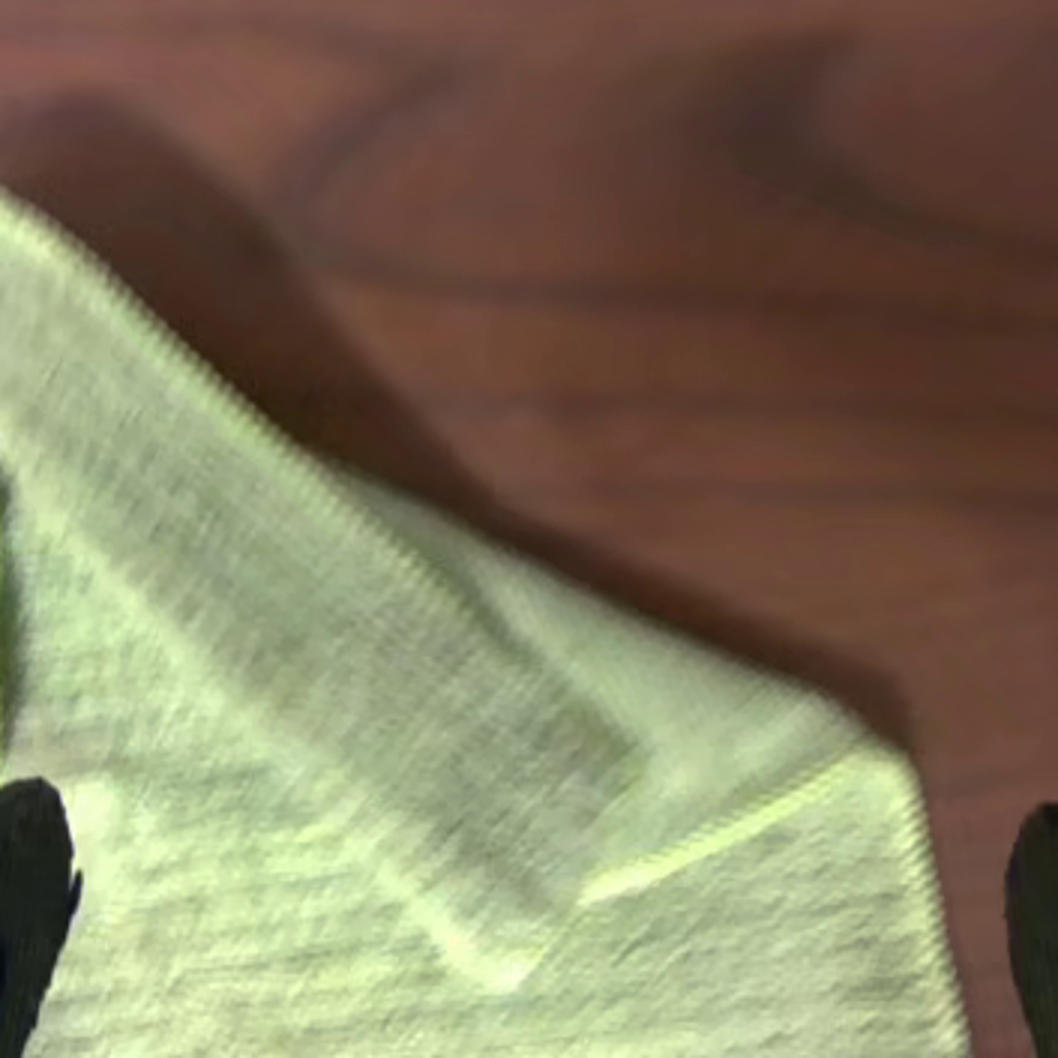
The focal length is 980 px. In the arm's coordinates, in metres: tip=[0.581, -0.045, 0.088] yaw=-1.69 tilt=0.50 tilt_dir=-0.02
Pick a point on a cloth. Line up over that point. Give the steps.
Cloth: at (472, 828)
Where the gripper would land: (560, 732)
Gap right in the image: about -0.016 m
Gap up in the image: about -0.018 m
Image right, in the arm's axes = (cos(yaw), sin(yaw)) = (cos(-1.69), sin(-1.69)) = (-0.119, -0.993)
Image up, in the arm's axes = (-sin(yaw), cos(yaw)) = (0.993, -0.119)
Move = gap right * image right + gap up * image up = -0.016 * (-0.119, -0.993) + (-0.018) * (0.993, -0.119) = (-0.016, 0.018) m
New position = tip + move = (0.581, -0.045) + (-0.016, 0.018) = (0.565, -0.027) m
Distance to move = sqrt((-0.016)^2 + 0.018^2) = 0.024 m
Lined up before the move (within 0.02 m)? 0.024 >= 0.02, so no
